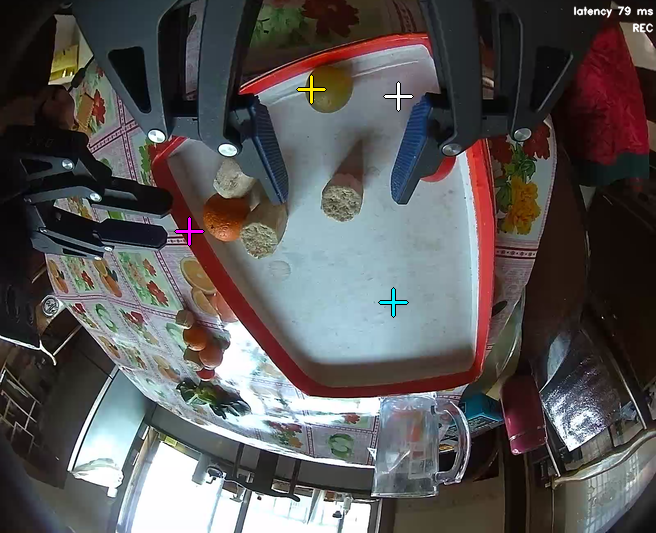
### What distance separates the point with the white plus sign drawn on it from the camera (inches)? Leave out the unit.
4.7

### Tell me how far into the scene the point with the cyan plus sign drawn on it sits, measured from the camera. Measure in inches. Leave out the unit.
8.3

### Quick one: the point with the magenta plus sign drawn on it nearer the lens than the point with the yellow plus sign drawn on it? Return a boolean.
false

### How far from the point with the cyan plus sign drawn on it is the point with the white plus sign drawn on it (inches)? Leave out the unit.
6.2

